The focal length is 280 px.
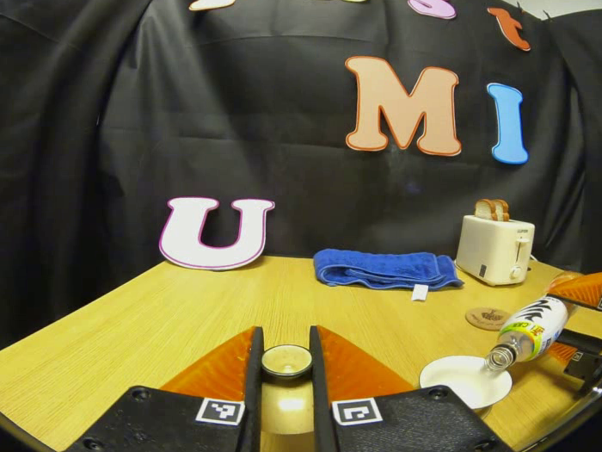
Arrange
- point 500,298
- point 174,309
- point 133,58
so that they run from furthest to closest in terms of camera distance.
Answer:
point 133,58
point 500,298
point 174,309

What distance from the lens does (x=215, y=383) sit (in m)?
0.08

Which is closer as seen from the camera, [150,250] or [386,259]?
[386,259]

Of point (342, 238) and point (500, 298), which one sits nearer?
point (500, 298)

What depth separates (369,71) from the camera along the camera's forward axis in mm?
640

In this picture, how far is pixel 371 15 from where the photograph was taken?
23.96 inches

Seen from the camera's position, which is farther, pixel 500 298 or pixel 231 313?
pixel 500 298

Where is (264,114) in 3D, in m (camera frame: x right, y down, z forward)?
(-0.105, -0.369, 0.735)

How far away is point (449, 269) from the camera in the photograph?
638mm

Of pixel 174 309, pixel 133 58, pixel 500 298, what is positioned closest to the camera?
pixel 174 309

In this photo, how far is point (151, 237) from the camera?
2.431ft

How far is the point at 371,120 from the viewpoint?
0.68m

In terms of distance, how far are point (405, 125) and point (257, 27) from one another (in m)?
0.58

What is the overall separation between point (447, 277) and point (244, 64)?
87.1 cm

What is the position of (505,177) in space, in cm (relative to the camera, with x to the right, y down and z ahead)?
(67.4, -16.2, 70.9)

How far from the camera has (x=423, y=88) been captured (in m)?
0.65

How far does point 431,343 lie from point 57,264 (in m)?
0.84

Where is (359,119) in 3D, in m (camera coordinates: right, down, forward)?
(0.163, -0.325, 0.682)

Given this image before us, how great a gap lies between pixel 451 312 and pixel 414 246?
0.38 metres

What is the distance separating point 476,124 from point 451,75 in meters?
0.19

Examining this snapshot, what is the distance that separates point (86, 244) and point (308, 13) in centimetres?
104.8

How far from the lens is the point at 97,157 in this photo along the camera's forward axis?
62.1cm

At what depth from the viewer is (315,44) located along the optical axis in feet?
2.12
